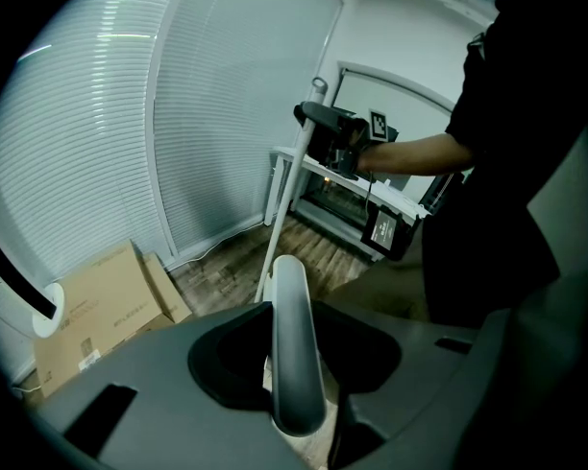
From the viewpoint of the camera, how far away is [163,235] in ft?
2.091

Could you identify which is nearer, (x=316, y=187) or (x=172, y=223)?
(x=172, y=223)

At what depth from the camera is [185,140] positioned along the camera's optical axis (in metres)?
0.497

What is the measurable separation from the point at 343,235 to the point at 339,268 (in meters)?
0.499

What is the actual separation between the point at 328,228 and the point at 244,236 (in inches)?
36.99

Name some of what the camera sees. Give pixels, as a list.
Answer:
- handle (292, 348)
- pole (284, 199)

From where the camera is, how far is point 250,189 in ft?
3.519

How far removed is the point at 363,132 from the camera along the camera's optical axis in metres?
0.224

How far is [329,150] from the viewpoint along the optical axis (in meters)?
0.268

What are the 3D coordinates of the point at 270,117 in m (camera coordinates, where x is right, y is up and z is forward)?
(-0.157, 0.797, 0.815)

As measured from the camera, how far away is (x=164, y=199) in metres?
0.563

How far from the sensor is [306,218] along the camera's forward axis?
1711 millimetres

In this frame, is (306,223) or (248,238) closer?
(248,238)

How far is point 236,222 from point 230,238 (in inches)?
5.77

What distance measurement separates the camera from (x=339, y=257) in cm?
133.9

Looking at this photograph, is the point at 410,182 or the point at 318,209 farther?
the point at 318,209

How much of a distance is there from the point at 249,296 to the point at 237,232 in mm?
580

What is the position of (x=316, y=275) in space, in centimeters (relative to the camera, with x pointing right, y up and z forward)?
(17.7, -32.0, 109.7)
